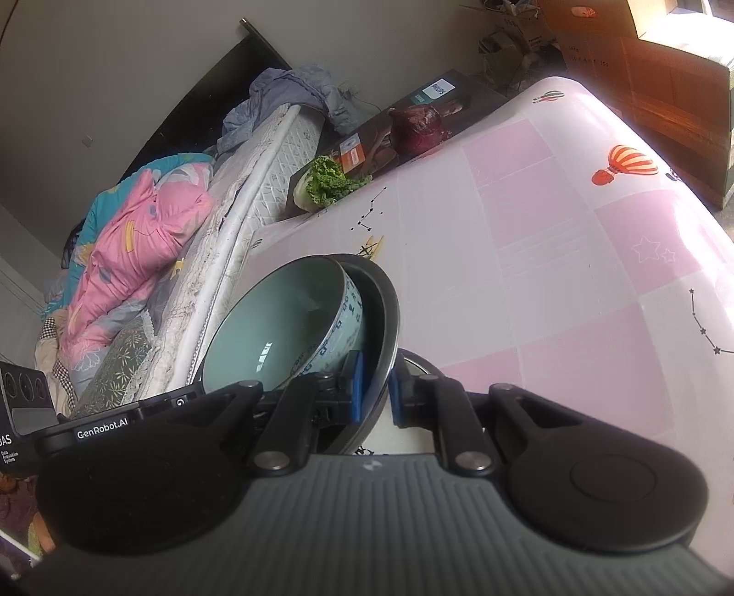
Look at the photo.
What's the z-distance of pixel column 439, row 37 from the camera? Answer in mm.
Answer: Maybe 1421 mm.
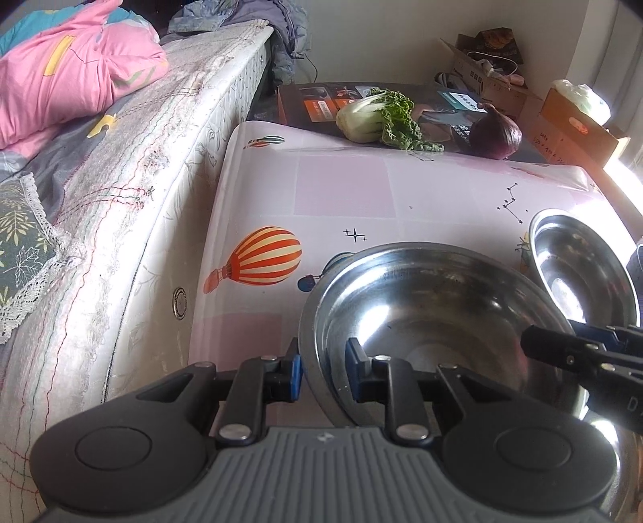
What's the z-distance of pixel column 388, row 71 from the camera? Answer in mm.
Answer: Maybe 1404 mm.
